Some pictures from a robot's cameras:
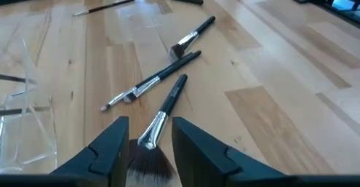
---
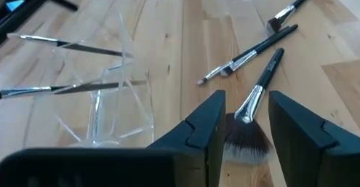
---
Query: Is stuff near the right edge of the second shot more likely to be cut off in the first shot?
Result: no
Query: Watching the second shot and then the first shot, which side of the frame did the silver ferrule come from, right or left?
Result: right
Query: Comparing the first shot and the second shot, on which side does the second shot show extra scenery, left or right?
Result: left
